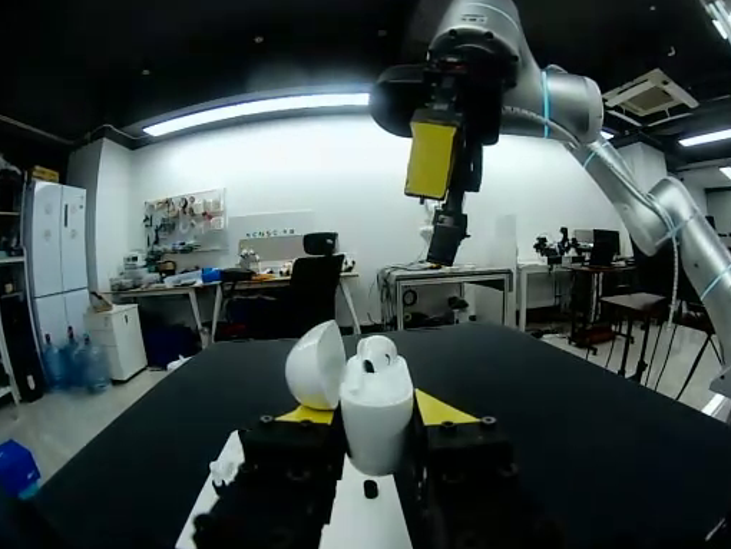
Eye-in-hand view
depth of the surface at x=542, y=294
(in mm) About 3221 millimeters.
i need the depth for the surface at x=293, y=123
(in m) About 3.017 meters.
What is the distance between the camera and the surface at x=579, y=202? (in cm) About 319.5 centimeters.
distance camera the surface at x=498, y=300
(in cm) About 283.0 centimeters.
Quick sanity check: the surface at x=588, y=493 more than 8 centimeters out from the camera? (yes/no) Yes.
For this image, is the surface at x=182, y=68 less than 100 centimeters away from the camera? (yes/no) No.
